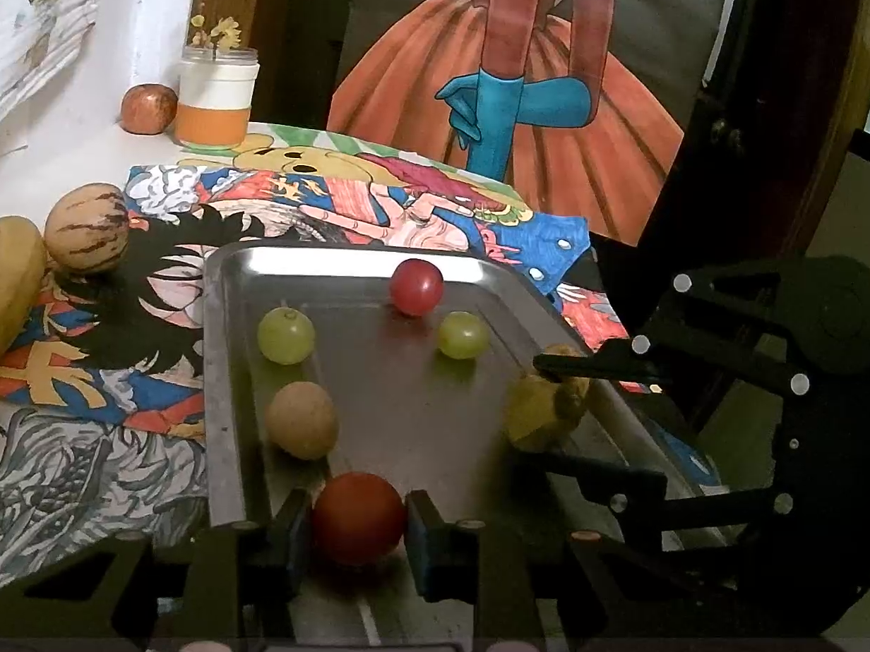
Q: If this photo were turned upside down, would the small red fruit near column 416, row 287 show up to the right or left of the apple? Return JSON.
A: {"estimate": "left"}
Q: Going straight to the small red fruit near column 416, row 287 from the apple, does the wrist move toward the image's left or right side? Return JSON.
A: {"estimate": "right"}
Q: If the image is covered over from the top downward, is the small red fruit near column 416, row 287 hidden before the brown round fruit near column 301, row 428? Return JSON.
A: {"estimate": "yes"}
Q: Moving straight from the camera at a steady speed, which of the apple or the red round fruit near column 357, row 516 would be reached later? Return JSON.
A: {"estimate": "the apple"}
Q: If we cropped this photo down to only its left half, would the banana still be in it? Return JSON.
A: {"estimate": "yes"}
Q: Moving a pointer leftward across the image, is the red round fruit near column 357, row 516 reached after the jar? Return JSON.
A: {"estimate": "no"}
